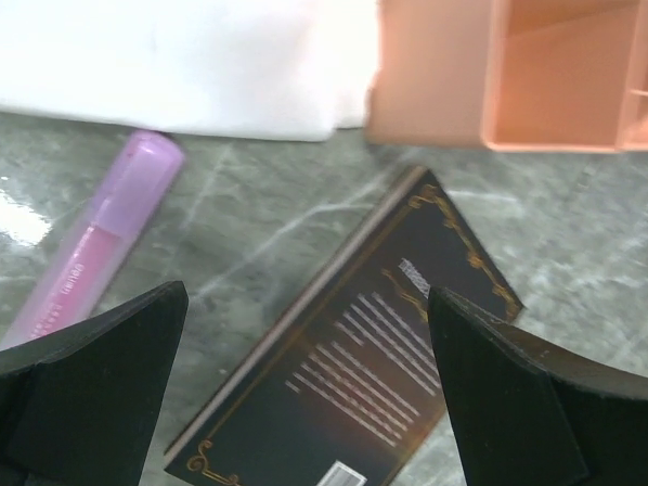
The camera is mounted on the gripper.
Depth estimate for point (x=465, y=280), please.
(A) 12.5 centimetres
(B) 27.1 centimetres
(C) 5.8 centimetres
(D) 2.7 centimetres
B
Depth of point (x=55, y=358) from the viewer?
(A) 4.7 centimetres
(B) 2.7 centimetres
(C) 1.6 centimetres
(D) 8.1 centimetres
D
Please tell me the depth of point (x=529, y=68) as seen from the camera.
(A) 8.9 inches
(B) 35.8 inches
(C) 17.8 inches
A
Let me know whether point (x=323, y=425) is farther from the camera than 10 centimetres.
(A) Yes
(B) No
A
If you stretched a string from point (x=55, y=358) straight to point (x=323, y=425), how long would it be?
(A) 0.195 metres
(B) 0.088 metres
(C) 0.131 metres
A
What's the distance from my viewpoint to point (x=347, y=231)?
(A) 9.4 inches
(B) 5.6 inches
A
